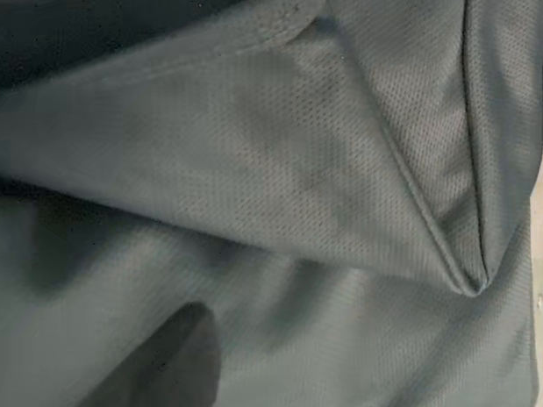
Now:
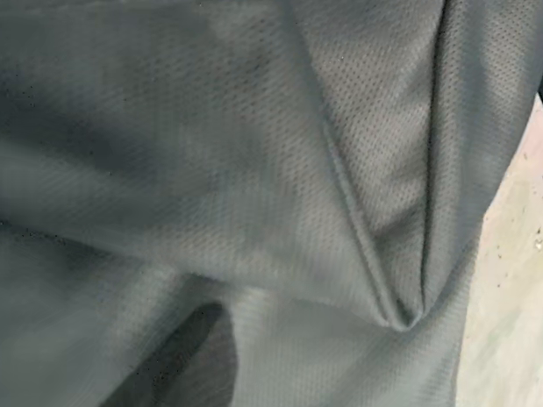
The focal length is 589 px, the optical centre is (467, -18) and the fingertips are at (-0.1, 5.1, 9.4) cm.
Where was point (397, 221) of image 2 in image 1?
[455, 207]
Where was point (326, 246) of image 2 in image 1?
[399, 223]
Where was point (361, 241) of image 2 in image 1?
[422, 215]
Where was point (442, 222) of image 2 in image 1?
[490, 202]
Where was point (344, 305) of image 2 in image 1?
[421, 276]
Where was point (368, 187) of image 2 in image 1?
[427, 181]
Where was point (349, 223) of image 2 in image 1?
[410, 200]
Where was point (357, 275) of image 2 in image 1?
[427, 246]
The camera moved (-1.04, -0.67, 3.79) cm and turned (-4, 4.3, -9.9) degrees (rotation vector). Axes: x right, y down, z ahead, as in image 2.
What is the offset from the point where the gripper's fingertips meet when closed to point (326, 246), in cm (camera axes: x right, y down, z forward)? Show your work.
Same point in image 1: (399, 223)
Lens distortion: small
With the camera's turn undone = (399, 223) rotated by (4, -4.3, 9.9) degrees = (319, 161)
Parallax in y = 161 - 246 = -85 px
Pixels from centre = 161 - (-18) = 179 px
Depth = (focal length × move down - pixels from centre × move ahead) / parallax = (589 × (-0.67) - 179 × 3.79) / (-85) = (-394.63 - 678.41) / (-85) = -1073.04 / (-85) = 12.6 cm
Right of the camera ≈ -3.0 cm
Down from the camera ≈ 5.3 cm
From the fingertips = (right, down, depth) - fingertips = (-3.0, 5.3, 12.6) - (-0.1, 5.1, 9.4) = (-2.9, 0.2, 3.2) cm
Is that point where the fingertips would close? no
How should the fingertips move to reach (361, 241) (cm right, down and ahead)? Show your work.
Same point in image 1: (422, 215)
Lens distortion: small
With the camera's turn undone = (422, 215) rotated by (4, -4.3, 9.9) degrees = (343, 156)
Parallax in y = 156 - 241 = -85 px
Pixels from centre = 156 - (-18) = 174 px
Depth = (focal length × move down - pixels from centre × move ahead) / parallax = (589 × (-0.67) - 174 × 3.79) / (-85) = (-394.63 - 659.46) / (-85) = -1054.09 / (-85) = 12.4 cm
Right of the camera ≈ -2.2 cm
Down from the camera ≈ 5.1 cm
From the fingertips = (right, down, depth) - fingertips = (-2.2, 5.1, 12.4) - (-0.1, 5.1, 9.4) = (-2.1, 0.0, 3.0) cm
Is that point where the fingertips would close? no
